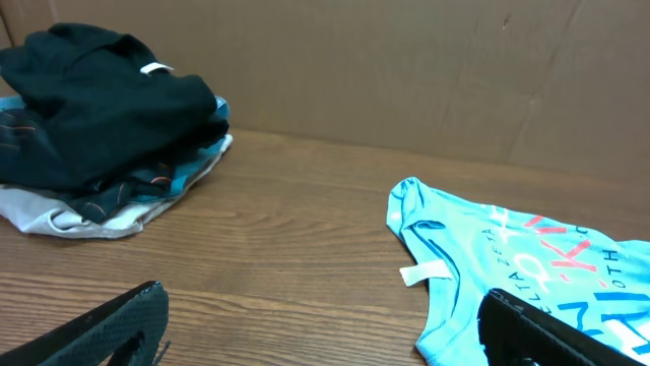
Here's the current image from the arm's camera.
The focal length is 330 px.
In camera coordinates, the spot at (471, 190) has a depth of 0.526m.
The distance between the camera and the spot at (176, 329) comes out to 0.258m.
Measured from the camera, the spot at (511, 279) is 0.356m away.
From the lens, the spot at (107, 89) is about 0.337m away.
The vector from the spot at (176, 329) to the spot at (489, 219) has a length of 0.399m.
